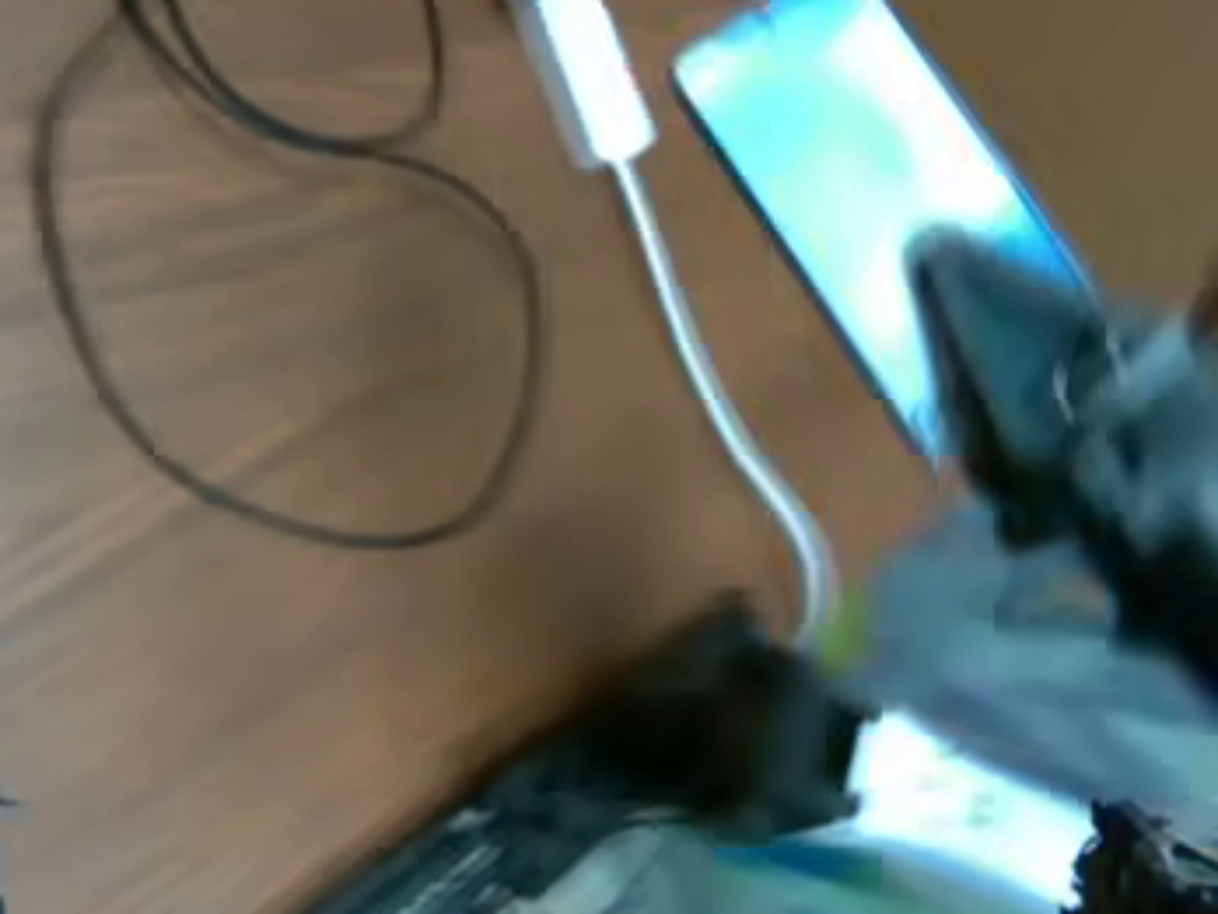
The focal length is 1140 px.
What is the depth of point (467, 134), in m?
0.659
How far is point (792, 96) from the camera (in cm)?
37.8
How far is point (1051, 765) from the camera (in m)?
1.055
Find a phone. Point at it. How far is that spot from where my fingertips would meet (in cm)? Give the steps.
Where the fingertips would meet: at (537, 873), depth ≈ 9.5 cm
Phone: at (845, 134), depth ≈ 37.5 cm
Ahead = object depth - fingertip depth = 37.5 - 9.5 = 28.0 cm
Right of the fingertips ≈ 9.9 cm
Down from the fingertips ≈ -14.5 cm
Straight-line distance = √(ahead² + right² + down²) = √(28.0² + 9.9² + (-14.5)²) = 33.0 cm
